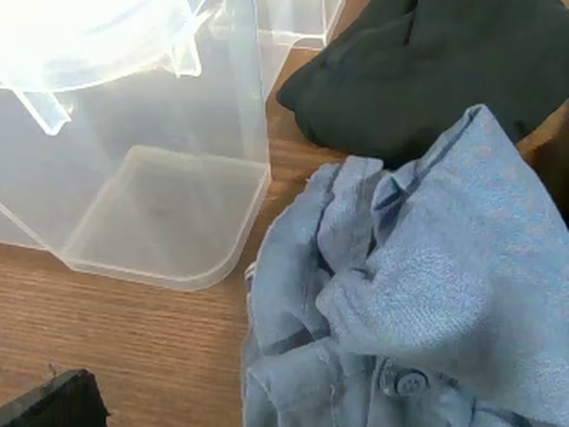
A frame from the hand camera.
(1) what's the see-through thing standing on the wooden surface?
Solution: it's a clear plastic container.
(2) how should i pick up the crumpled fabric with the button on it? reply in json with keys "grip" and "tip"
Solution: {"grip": "pinch a raised fold of the fabric", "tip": "lift slowly and avoid grabbing the button"}
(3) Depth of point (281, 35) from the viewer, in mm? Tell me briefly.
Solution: From where the picture was taken, point (281, 35) is about 324 millimeters away.
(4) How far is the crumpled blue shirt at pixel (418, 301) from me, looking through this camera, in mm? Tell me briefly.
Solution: The crumpled blue shirt at pixel (418, 301) sits 159 millimeters from the camera.
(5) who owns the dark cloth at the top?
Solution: can't tell from the photo
